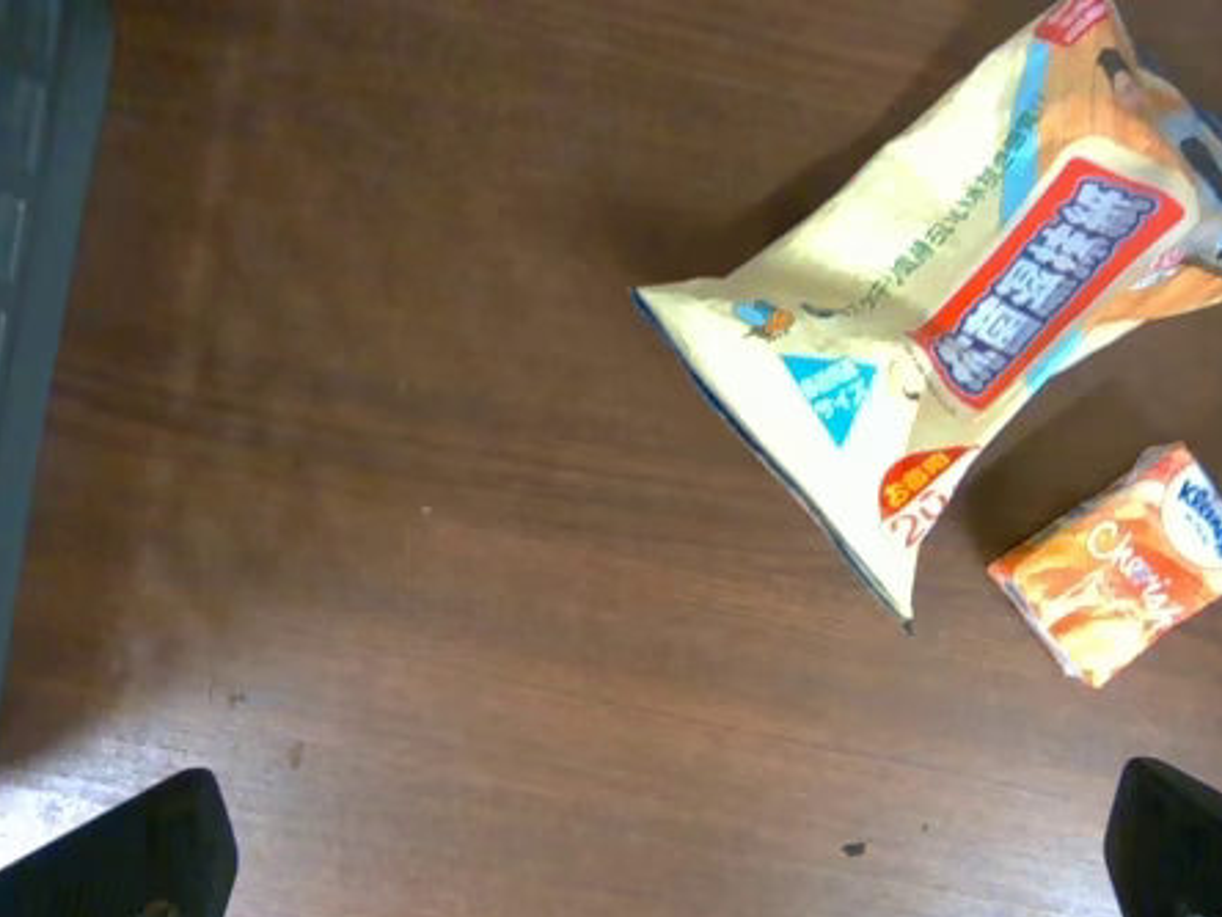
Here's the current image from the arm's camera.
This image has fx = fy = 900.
<question>Report the longest visible dimension of the small orange pack.</question>
<answer>The span of the small orange pack along its longest direction is 7.5 centimetres.</answer>
<question>Estimate the small orange pack's real width, not how big it looks in the image.</question>
<answer>The real-world width of the small orange pack is close to 4.9 centimetres.</answer>
<question>How distant is the small orange pack located at (1127,563) from the yellow snack bag located at (978,279)?</question>
<answer>Taking depth into account, the yellow snack bag and the small orange pack are 10.7 centimetres apart.</answer>
